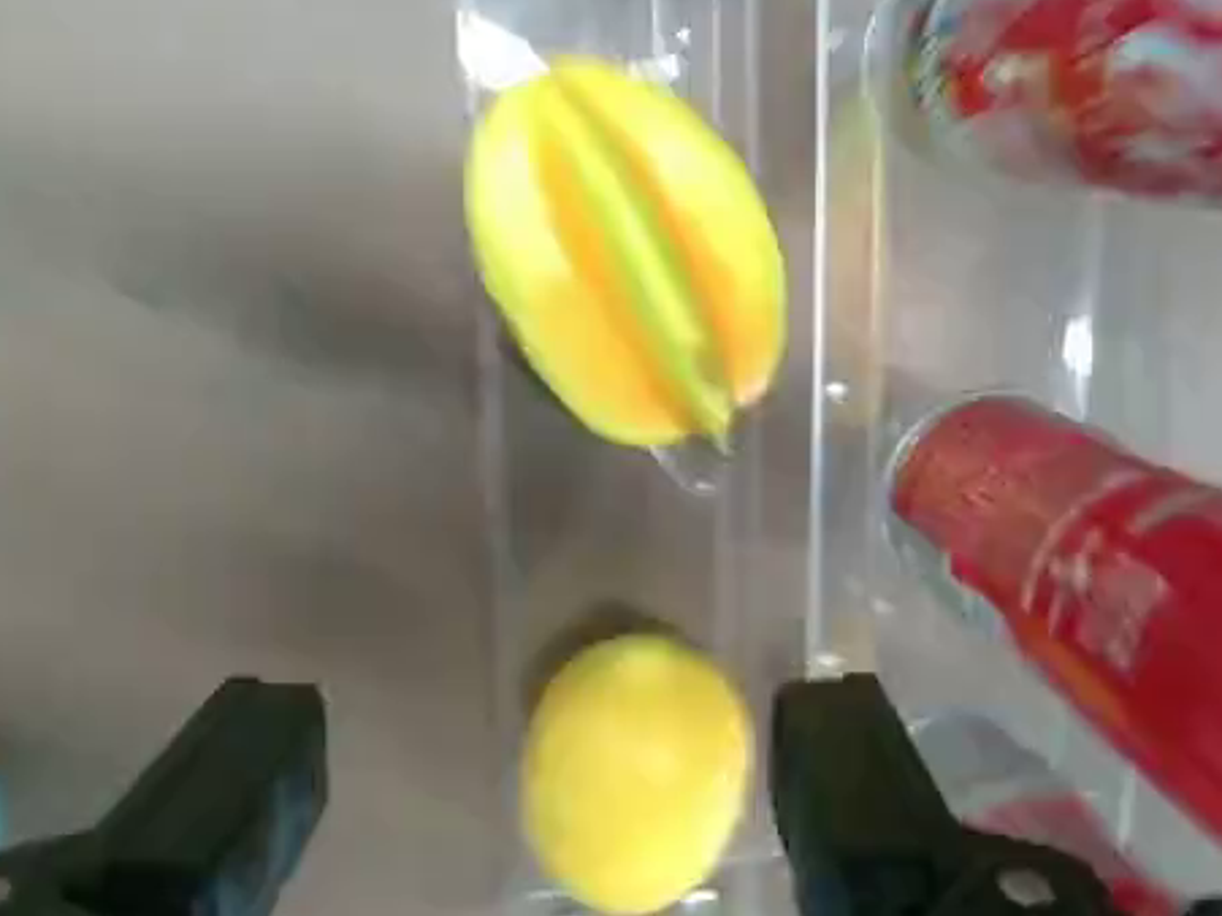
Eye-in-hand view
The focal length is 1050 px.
the small round yellow fruit width estimate (mm)	68
lens-to-small round yellow fruit distance (mm)	286
